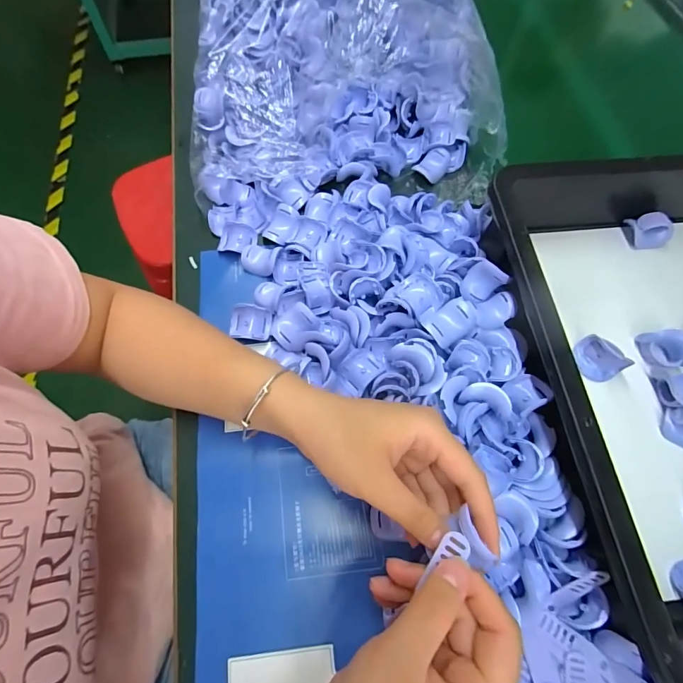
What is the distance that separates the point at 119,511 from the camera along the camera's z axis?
13.50 inches

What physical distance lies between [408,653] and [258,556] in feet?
0.462

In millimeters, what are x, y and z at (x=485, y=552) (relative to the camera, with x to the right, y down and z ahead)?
(73, 108, 207)

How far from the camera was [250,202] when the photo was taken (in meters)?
0.415

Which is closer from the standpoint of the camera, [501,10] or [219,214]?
[219,214]

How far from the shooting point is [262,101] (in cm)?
42.0

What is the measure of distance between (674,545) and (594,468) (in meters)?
0.117

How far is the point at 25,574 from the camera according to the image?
0.189m

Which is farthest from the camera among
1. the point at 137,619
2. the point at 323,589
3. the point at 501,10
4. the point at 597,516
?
the point at 501,10

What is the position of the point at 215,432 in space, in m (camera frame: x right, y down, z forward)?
(-0.105, 0.075, 0.321)

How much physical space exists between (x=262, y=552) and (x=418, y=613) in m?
0.141

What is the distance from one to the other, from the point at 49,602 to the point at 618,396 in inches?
16.43

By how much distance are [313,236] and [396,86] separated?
203mm

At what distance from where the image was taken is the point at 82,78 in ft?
5.389

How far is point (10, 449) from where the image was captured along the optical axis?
19.4 centimetres

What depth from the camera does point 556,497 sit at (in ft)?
0.932

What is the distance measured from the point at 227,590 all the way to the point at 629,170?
46.0 centimetres

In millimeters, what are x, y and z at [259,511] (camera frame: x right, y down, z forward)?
(-64, 131, 302)

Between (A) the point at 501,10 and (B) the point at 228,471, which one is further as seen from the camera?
(A) the point at 501,10

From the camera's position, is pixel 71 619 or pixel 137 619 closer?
pixel 71 619

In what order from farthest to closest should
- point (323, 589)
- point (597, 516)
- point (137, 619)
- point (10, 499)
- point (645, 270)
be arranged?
point (645, 270)
point (137, 619)
point (323, 589)
point (597, 516)
point (10, 499)

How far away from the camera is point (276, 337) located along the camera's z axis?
0.337m

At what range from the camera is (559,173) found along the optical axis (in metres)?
0.336
